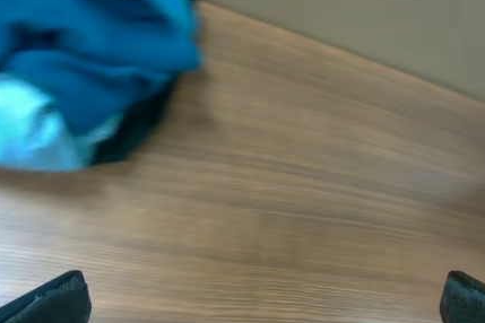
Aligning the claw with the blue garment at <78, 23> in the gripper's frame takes 12.3 cm left and 4.8 cm up.
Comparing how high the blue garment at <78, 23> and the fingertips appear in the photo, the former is higher.
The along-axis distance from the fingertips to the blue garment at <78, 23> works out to 18.1 cm.
